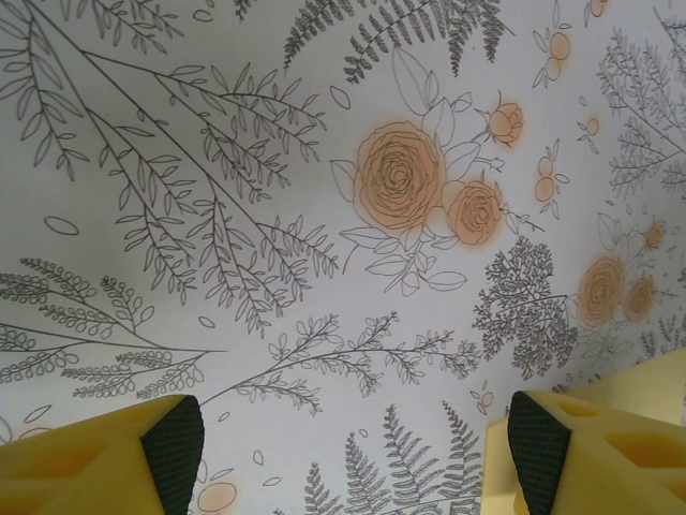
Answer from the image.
Depth to the spot at pixel (285, 160), please. A rough figure will do. Reply in plain English. -> The camera is 0.13 metres from the spot at pixel (285, 160).
Tell me the distance between the camera and the spot at pixel (65, 167). A rough figure will do. Reply in plain English. -> It's about 0.11 metres away.
I want to know how far the spot at pixel (29, 56) is from the spot at pixel (166, 57). A rough figure will do. Reply in plain English. -> Around 0.03 metres, point to point.
